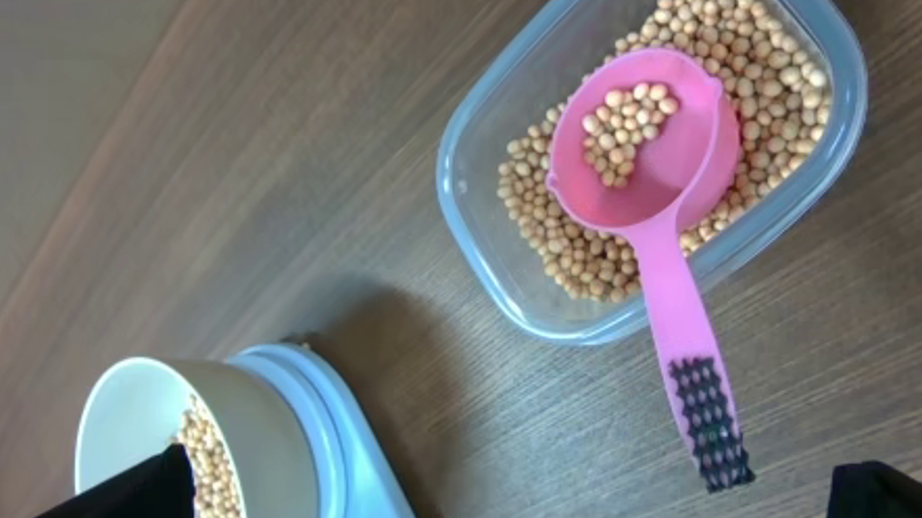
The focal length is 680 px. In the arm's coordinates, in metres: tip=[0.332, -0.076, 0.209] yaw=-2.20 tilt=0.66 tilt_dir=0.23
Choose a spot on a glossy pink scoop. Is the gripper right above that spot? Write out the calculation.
Glossy pink scoop: pixel (664, 276)
Going straight down, the gripper lands at: (792, 320)
Gap right in the image ≈ -0.029 m
Gap up in the image ≈ 0.022 m
Image right, in the arm's axes = (cos(yaw), sin(yaw)) = (cos(-2.20), sin(-2.20)) = (-0.589, -0.808)
Image up, in the arm's axes = (-sin(yaw), cos(yaw)) = (0.808, -0.589)
Move = gap right * image right + gap up * image up = -0.029 * (-0.589, -0.808) + 0.022 * (0.808, -0.589) = (0.035, 0.010) m
New position = tip + move = (0.332, -0.076) + (0.035, 0.010) = (0.367, -0.066) m
Length of the move = sqrt(0.035^2 + 0.010^2) = 0.036 m
Lined up (within 0.02 m)? 0.036 >= 0.02, so no
